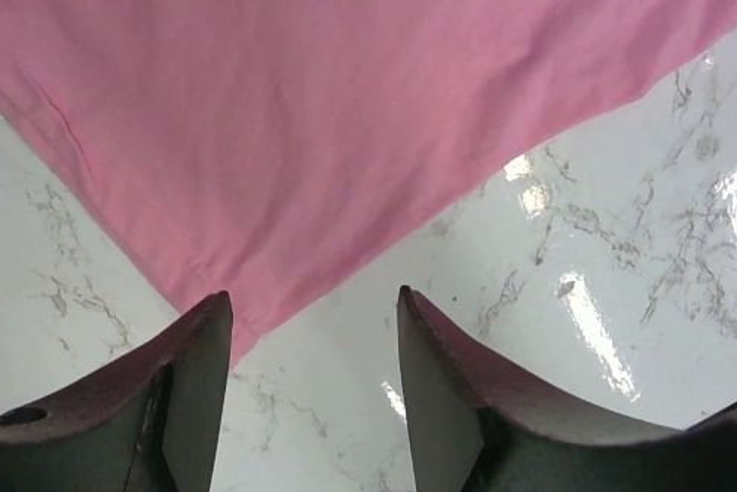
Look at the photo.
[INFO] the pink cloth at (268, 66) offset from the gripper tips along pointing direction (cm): 11.6
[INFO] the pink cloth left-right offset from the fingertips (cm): 1.8 to the left
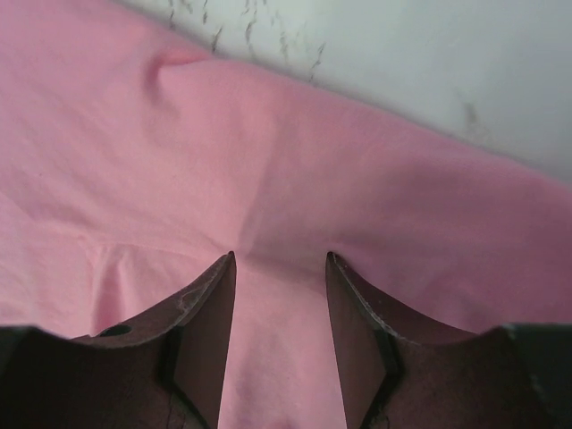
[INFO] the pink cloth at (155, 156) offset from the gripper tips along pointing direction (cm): 5.7
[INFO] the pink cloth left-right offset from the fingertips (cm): 6.3 to the left
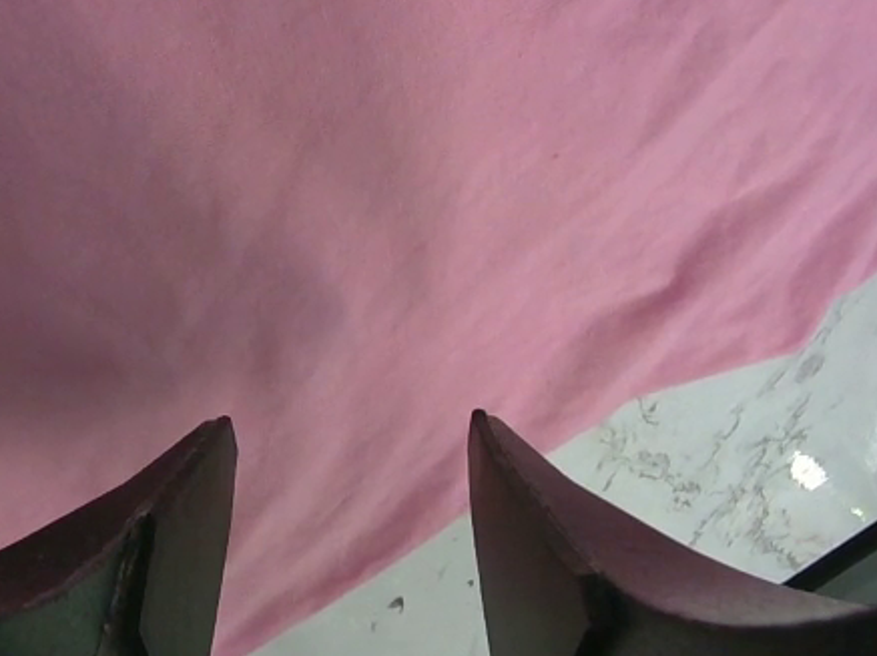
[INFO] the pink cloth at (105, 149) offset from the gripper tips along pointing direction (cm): 2.4
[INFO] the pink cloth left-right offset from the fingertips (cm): 3.9 to the left
